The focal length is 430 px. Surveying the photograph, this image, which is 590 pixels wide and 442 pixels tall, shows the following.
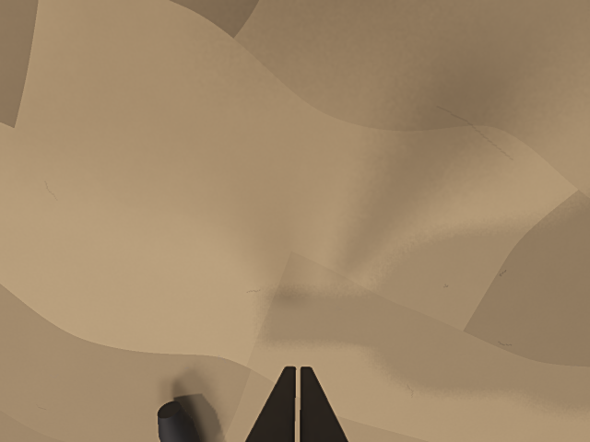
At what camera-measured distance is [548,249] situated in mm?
115

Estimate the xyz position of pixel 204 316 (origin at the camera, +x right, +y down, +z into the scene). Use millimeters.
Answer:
(-26, 27, 121)

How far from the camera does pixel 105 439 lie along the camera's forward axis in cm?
13.6

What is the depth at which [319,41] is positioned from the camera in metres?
0.098

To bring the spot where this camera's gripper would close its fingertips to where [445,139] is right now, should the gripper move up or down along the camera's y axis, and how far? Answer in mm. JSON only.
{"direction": "up", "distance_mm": 59}

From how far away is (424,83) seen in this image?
3.98 inches

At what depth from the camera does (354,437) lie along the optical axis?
136 millimetres

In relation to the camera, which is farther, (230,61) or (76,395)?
(76,395)

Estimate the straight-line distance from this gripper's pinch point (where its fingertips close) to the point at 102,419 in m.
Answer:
0.069

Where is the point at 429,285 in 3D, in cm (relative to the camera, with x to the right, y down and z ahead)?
(3.7, 1.8, 11.9)

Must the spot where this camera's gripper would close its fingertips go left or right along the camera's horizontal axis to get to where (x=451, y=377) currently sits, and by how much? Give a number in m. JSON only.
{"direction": "right", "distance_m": 0.046}

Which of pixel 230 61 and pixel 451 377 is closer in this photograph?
pixel 230 61

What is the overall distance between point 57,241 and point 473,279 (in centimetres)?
11.2

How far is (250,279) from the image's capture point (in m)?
0.118

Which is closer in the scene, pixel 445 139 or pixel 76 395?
pixel 445 139

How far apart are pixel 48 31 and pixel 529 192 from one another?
4.79 inches

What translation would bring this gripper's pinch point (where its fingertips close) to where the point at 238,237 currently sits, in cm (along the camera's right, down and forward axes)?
(-1.6, -3.4, 0.5)

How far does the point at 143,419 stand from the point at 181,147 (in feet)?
0.283

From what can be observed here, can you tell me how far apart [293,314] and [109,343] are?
2.13 inches

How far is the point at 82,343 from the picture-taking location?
12.4cm

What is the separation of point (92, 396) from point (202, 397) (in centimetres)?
3.3

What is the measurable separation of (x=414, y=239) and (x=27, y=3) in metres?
0.107

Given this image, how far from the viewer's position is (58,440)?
0.136 meters

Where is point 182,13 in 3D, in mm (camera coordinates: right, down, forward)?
(-25, -46, 96)

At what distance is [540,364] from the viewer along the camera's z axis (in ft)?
0.417
